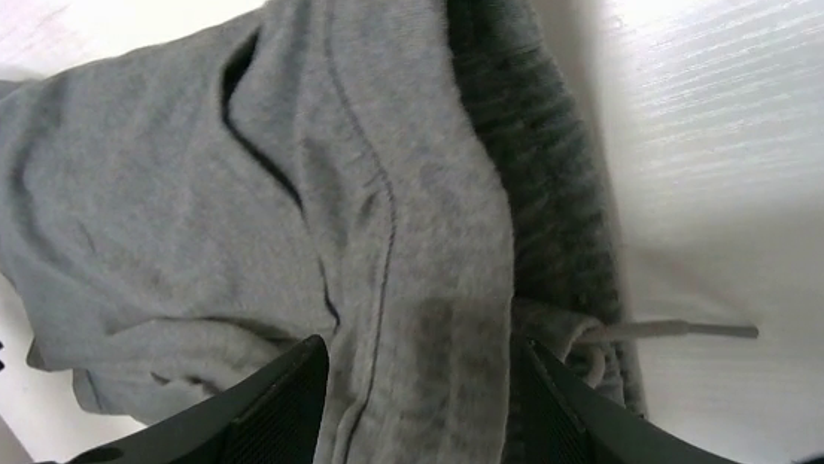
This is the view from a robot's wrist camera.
Locate the drawstring and estimate the distance from the camera (cm).
=> (x=684, y=328), 19.2 centimetres
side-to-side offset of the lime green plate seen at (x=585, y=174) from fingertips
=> Lime green plate not visible.
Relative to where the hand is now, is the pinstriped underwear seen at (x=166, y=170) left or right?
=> No pinstriped underwear visible.
